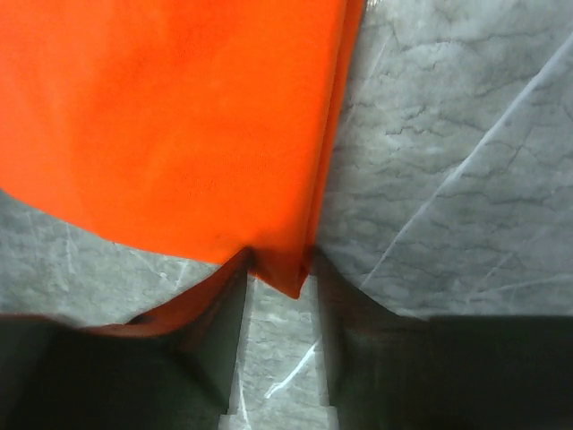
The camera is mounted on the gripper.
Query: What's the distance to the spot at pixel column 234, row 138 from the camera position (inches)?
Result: 4.8 inches
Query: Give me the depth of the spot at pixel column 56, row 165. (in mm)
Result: 150 millimeters
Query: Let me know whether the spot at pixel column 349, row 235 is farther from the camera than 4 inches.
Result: yes
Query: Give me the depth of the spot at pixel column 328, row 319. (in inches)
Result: 3.6 inches
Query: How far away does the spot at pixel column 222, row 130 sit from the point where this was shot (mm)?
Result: 122 millimeters
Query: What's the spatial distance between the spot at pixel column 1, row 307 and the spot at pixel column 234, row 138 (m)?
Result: 0.290 meters
